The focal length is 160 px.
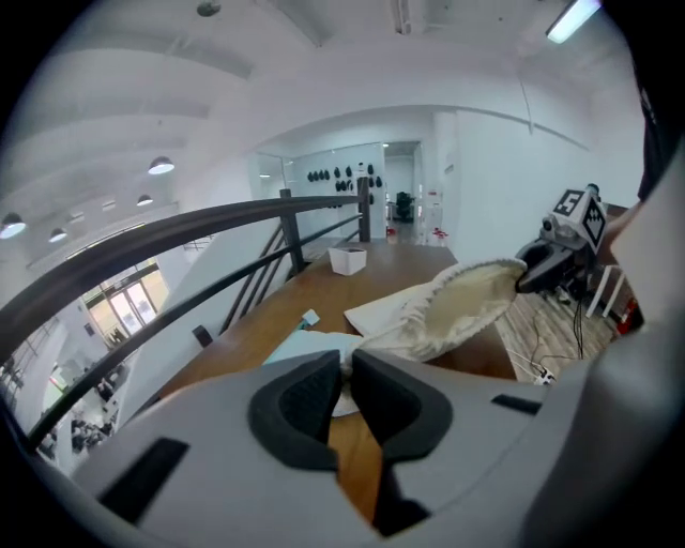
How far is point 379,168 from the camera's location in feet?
11.306

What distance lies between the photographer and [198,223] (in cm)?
34.8

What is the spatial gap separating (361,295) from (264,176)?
4.390m

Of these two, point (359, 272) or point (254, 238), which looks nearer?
point (359, 272)

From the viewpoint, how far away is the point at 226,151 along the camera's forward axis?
8.061ft

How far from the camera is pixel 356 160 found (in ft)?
11.552

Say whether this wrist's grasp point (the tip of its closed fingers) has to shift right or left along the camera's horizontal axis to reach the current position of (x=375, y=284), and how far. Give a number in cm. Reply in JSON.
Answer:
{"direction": "right", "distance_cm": 8.9}

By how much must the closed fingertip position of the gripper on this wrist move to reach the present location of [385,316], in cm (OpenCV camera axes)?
(8.3, 4.3, 22.8)

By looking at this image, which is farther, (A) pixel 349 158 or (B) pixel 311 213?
(B) pixel 311 213

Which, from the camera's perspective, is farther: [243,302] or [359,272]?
[243,302]

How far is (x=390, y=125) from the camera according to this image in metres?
2.764

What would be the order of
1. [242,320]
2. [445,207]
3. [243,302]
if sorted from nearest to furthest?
[242,320] → [243,302] → [445,207]

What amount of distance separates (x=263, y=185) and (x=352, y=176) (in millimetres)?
2247

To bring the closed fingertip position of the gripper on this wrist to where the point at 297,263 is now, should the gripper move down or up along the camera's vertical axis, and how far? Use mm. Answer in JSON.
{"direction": "up", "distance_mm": 96}

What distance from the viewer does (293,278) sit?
573 mm

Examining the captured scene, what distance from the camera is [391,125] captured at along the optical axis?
276.1 centimetres

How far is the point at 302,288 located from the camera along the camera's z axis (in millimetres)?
506

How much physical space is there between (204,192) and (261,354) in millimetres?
5308

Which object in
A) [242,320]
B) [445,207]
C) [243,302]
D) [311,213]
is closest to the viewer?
[242,320]

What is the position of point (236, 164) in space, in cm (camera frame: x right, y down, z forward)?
(-231.2, -231.3, 269.4)

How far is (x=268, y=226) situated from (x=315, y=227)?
2.397 metres

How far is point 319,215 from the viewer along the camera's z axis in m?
4.502

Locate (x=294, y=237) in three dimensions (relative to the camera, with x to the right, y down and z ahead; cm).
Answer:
(-25.1, -17.9, 79.5)

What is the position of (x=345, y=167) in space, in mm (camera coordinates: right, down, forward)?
(31, -2675, 3703)

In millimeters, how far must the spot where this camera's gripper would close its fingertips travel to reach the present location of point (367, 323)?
228

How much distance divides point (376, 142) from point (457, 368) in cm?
440.8

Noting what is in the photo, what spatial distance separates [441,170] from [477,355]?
3.401m
